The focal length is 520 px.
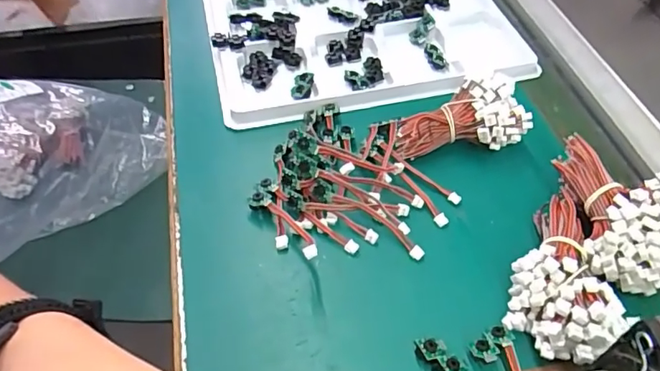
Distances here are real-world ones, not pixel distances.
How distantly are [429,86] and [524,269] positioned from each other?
0.644 feet

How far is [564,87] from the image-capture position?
0.457 m

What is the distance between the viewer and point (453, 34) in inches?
20.77

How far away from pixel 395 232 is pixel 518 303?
0.090 m

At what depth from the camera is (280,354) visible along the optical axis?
320 mm

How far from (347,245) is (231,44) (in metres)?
0.226

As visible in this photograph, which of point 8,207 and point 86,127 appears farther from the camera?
point 86,127

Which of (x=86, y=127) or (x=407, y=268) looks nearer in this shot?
(x=407, y=268)

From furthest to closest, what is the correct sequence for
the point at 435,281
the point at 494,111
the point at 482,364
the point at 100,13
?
the point at 100,13 → the point at 494,111 → the point at 435,281 → the point at 482,364

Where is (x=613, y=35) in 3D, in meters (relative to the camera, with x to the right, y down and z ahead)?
(0.309, -0.163, 0.546)

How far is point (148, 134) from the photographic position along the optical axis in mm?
742

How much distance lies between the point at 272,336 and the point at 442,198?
0.154 meters

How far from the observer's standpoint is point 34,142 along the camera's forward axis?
1.949 feet

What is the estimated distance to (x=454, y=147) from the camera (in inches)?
15.93

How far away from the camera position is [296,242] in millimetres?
371

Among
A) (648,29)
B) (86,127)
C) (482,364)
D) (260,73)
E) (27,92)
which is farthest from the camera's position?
(86,127)

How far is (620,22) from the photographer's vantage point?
550 mm

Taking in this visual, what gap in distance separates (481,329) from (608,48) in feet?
1.260

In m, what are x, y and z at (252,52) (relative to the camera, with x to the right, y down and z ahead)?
(-0.071, -0.124, 0.479)

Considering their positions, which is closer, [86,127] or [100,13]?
[86,127]

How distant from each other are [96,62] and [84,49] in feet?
0.097

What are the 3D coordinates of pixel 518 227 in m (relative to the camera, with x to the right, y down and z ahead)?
(0.136, 0.030, 0.370)

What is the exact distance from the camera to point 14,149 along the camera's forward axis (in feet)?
1.891
